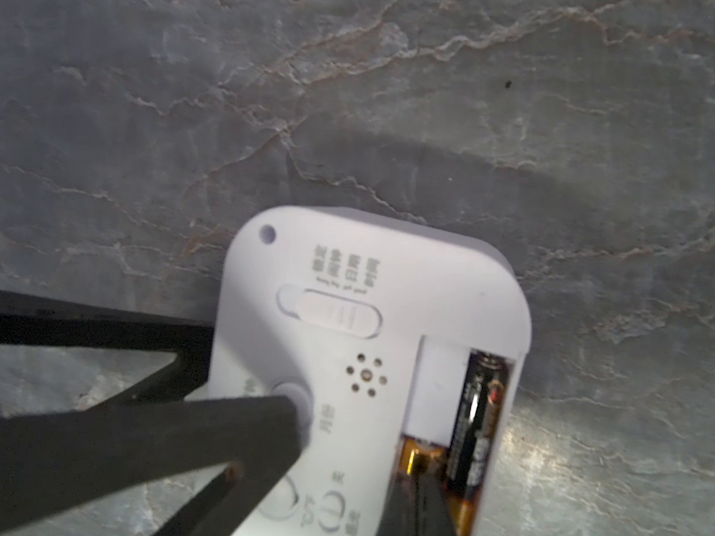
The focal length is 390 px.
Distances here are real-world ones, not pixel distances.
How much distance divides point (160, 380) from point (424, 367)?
0.09 meters

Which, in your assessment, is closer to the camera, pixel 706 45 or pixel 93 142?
pixel 706 45

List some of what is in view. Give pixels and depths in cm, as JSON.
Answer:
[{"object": "battery", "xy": [409, 454], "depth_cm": 9.4}, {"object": "alarm", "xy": [369, 313], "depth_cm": 9.2}]

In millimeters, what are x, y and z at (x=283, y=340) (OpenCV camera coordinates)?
(-17, 17, 99)

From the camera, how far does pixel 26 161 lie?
0.579 ft

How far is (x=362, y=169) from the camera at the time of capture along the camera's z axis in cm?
13.7

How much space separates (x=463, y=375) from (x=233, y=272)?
6.1cm

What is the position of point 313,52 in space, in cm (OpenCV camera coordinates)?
(-1.4, -6.8, 13.8)

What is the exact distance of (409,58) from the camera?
129 millimetres

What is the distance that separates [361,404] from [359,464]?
0.046ft

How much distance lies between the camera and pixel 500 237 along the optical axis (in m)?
0.12

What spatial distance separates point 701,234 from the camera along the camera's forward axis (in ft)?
0.35

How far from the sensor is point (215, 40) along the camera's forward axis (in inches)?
5.83

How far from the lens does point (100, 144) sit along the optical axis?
6.53 inches

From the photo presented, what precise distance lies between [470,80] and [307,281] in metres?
0.08

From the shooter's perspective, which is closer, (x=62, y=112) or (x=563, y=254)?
(x=563, y=254)

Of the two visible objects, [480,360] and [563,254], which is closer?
[480,360]

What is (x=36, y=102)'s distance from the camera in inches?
6.79
